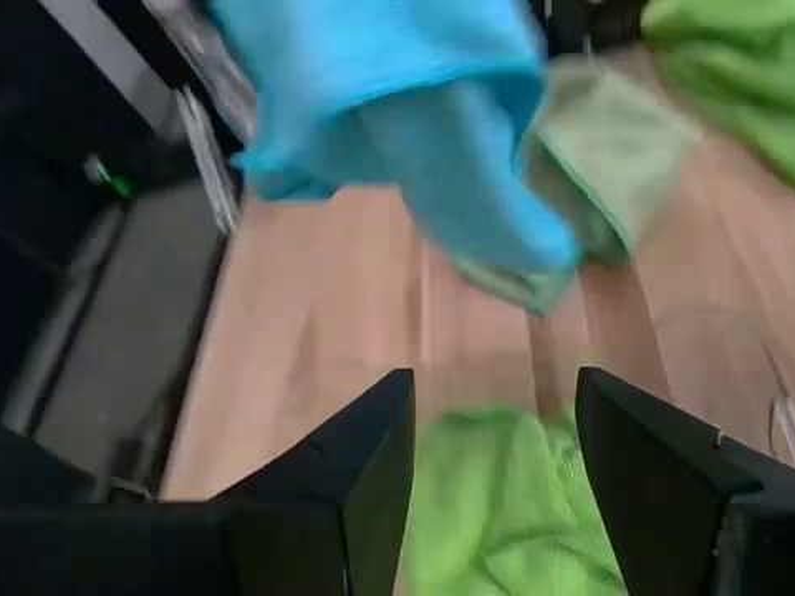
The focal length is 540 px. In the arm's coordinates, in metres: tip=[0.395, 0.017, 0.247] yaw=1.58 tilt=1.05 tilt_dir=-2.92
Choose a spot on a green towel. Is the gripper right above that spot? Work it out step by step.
Green towel: at (505, 538)
Going straight down, the gripper lands at: (624, 593)
Error right in the picture ≈ -0.046 m
Error up in the picture ≈ 0.013 m
Picture right, in the arm's axes = (cos(yaw), sin(yaw)) = (cos(1.58), sin(1.58)) = (-0.009, 1.000)
Picture up, in the arm's axes = (-sin(yaw), cos(yaw)) = (-1.000, -0.009)
Move = error right * picture right + error up * picture up = -0.046 * (-0.009, 1.000) + 0.013 * (-1.000, -0.009) = (-0.013, -0.046) m
Goal = tip + move = (0.395, 0.017) + (-0.013, -0.046) = (0.382, -0.029) m
Length of the move = sqrt((-0.013)^2 + (-0.046)^2) = 0.048 m
Lined up (within 0.02 m)? 0.048 >= 0.02, so no
